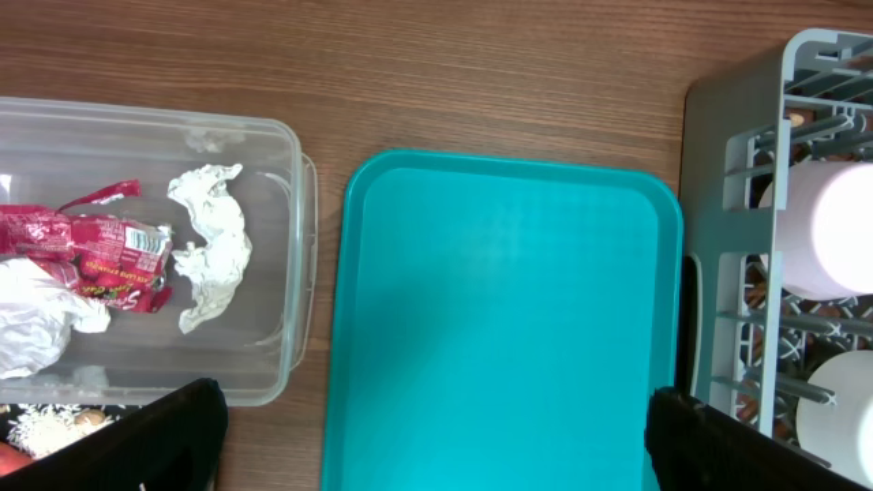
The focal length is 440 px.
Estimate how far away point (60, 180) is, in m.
0.365
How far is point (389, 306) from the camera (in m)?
0.391
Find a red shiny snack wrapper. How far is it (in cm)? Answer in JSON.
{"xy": [101, 253], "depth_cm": 34.8}
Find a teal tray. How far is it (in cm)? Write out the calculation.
Pixel: (508, 280)
Edges: (334, 318), (674, 343)
Size in the image = sqrt((674 - 334)**2 + (343 - 318)**2) = 341 px
Physical size ~ 30.5 cm
Distance = focal length * physical size / size in the image = 440 * 30.5 / 341 = 39.4 cm
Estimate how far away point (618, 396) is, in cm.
40.6
